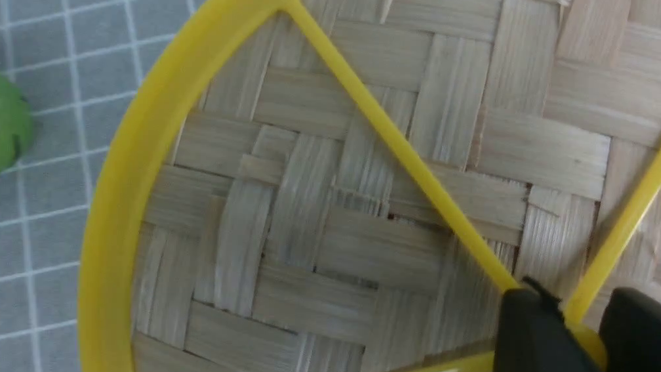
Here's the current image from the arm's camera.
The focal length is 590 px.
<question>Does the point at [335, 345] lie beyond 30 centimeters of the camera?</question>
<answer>no</answer>
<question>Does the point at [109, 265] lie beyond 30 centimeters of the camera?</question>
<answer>no</answer>
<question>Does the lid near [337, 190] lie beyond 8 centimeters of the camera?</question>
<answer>yes</answer>
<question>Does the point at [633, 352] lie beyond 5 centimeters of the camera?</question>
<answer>yes</answer>
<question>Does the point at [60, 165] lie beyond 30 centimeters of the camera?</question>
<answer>yes</answer>
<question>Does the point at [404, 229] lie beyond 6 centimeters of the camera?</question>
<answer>yes</answer>
